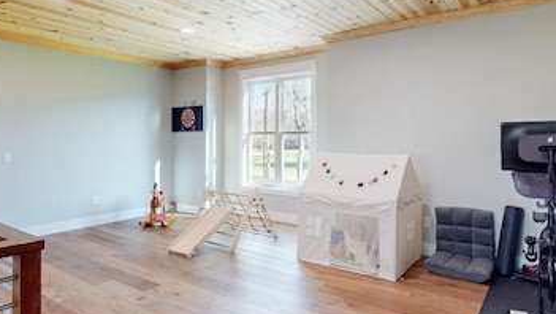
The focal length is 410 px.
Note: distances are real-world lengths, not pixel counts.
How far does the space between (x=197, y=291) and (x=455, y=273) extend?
90.2 inches

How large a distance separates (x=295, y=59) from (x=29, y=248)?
5046 mm

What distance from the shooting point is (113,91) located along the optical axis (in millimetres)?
5975

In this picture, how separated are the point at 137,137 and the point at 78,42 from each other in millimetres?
1719

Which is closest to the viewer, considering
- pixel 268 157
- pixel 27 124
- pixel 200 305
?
pixel 200 305

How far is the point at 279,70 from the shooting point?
6.21 m

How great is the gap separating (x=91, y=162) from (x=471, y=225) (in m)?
4.82

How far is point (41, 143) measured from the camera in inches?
201

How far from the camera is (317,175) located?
14.2 ft

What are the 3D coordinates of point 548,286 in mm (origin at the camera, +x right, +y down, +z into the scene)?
(2040, 969, 3320)

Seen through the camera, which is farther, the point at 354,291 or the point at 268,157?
the point at 268,157

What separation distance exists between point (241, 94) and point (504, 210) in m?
4.05

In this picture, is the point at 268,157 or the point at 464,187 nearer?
the point at 464,187

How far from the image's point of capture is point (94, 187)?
5801 mm

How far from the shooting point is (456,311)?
3.18 m

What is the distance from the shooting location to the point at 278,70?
6.22 metres

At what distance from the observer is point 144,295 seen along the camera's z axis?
10.9 feet

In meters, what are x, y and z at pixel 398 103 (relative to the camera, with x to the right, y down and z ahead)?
(1.33, -0.60, 4.69)

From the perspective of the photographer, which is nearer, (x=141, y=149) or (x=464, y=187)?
(x=464, y=187)

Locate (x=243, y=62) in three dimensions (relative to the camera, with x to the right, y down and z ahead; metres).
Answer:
(-0.58, -1.53, 6.60)

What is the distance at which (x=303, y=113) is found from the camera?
241 inches

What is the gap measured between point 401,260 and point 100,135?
4.35m

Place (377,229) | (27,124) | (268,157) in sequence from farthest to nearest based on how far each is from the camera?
(268,157) > (27,124) > (377,229)
